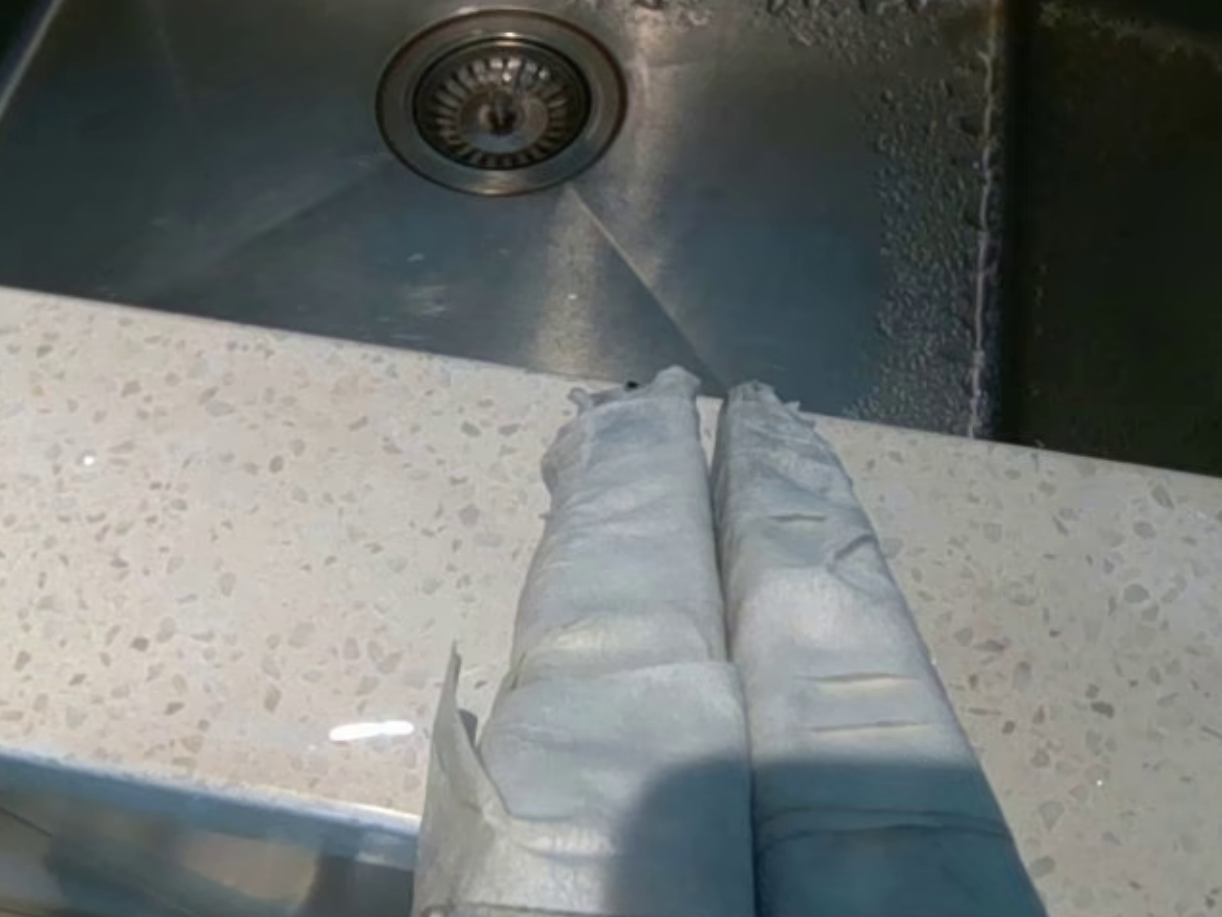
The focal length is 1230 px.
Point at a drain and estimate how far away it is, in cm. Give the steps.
Pixel: (501, 93)
Endpoints: (378, 103), (620, 103)
Apparent span = 620 - 378 = 242 px
True span: about 10.9 cm
Depth = focal length * true span / apparent span = 1230 * 10.9 / 242 = 55.4 cm
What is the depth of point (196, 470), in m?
0.23
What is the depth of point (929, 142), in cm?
53.3
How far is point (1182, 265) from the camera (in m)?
0.34
